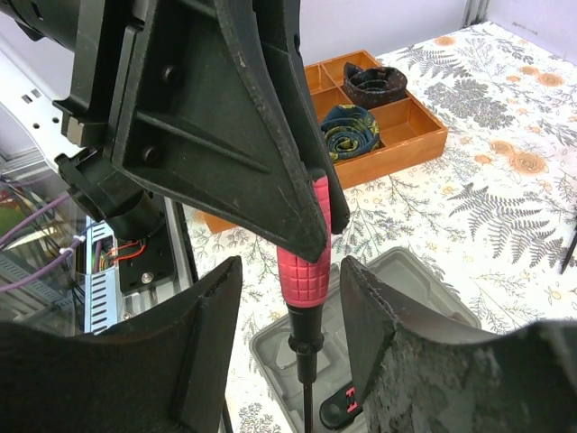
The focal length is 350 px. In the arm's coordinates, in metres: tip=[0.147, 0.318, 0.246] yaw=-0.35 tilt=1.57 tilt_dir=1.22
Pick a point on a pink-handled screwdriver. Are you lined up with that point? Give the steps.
Pink-handled screwdriver: at (303, 279)
Going straight down, the gripper lands at: (290, 264)
Gap right in the picture ≈ 0.006 m
Gap up in the picture ≈ -0.011 m
Picture right, in the arm's axes = (cos(yaw), sin(yaw)) = (cos(-0.35), sin(-0.35)) = (0.939, -0.343)
Picture up, in the arm's axes = (-sin(yaw), cos(yaw)) = (0.343, 0.939)
Move = gap right * picture right + gap up * picture up = 0.006 * (0.939, -0.343) + (-0.011) * (0.343, 0.939) = (0.002, -0.012) m
New position = tip + move = (0.147, 0.318) + (0.002, -0.012) = (0.149, 0.306) m
Distance to move = sqrt(0.002^2 + (-0.012)^2) = 0.012 m
Lined up (within 0.02 m)? 0.012 < 0.02, so yes
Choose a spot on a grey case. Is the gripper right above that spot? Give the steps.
Grey case: at (398, 266)
Going straight down, the gripper lands at: (290, 264)
Gap right in the picture ≈ 0.088 m
Gap up in the picture ≈ 0.139 m
Picture right, in the arm's axes = (cos(yaw), sin(yaw)) = (cos(-0.35), sin(-0.35)) = (0.939, -0.343)
Picture up, in the arm's axes = (-sin(yaw), cos(yaw)) = (0.343, 0.939)
Move = gap right * picture right + gap up * picture up = 0.088 * (0.939, -0.343) + 0.139 * (0.343, 0.939) = (0.130, 0.100) m
New position = tip + move = (0.147, 0.318) + (0.130, 0.100) = (0.277, 0.418) m
Distance to move = sqrt(0.130^2 + 0.100^2) = 0.164 m
Lined up (within 0.02 m)? 0.164 >= 0.02, so no
